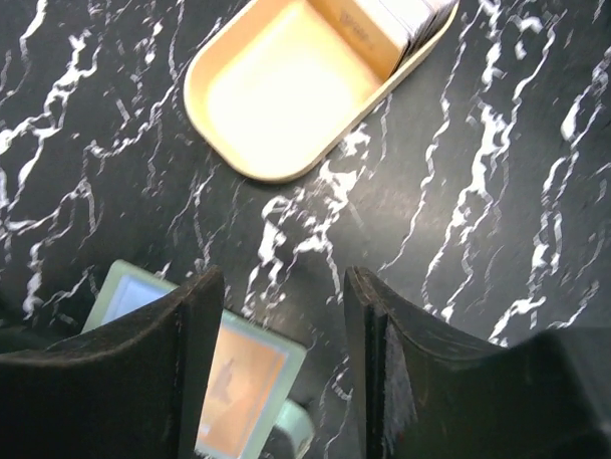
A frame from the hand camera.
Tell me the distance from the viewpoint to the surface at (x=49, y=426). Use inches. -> 2.0in
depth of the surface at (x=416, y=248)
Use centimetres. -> 29.2cm
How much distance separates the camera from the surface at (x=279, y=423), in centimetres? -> 29.2cm
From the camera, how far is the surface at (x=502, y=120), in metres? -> 0.289m
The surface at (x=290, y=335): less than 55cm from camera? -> Yes
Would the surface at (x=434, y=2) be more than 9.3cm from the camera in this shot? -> Yes
